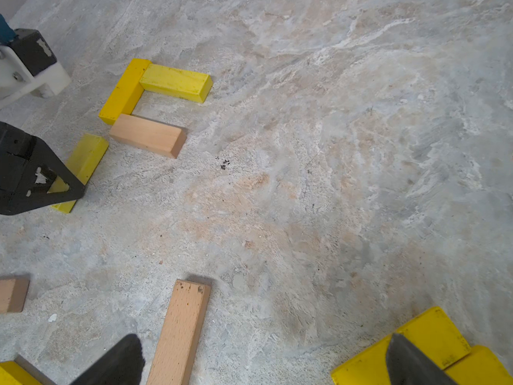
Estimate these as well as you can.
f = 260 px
Q1. So is the yellow bar at column 124, row 97 left of the fingers, or right of them?
A1. Left

Q2. How far ahead of your fingertips is the yellow bar at column 124, row 97, counting only the way the gripper faces (inches)?
A2. About 10.8 in

Q3. Which way should the end effector shift to line up with the yellow block at column 168, row 81, left or right?
A3. Left

Q4. Tool tip moves 23 in along its heading. Still short of the yellow block at column 168, row 81 afterwards? True or false?
A4. False

